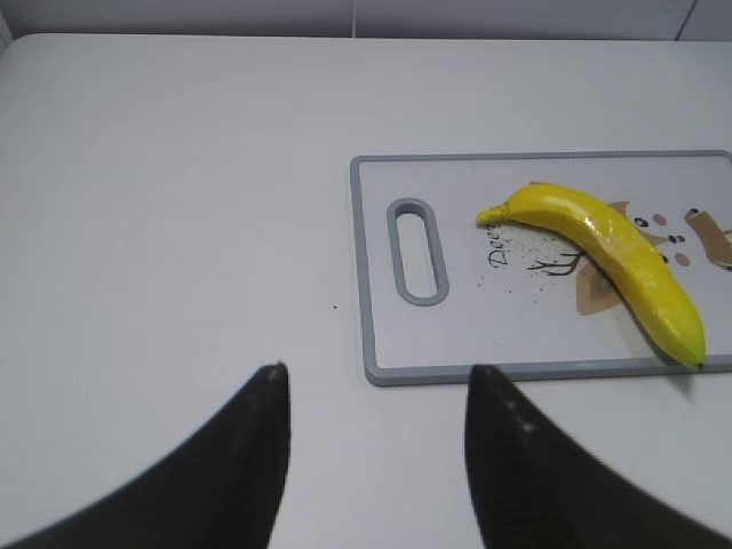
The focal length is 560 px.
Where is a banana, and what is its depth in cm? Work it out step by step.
Position in the image: (565, 211)
Edge pixels: (515, 194), (703, 325)
Size in pixels = √((703 − 515)² + (325 − 194)²) = 229 px
Physical size ≈ 16.6 cm
Distance = focal length × physical size / size in pixels = 560 × 16.6 / 229 = 40.6 cm
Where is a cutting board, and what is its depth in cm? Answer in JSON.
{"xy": [517, 300], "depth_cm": 42.6}
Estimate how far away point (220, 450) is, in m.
0.089
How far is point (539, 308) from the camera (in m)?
0.422
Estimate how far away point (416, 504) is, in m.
0.332
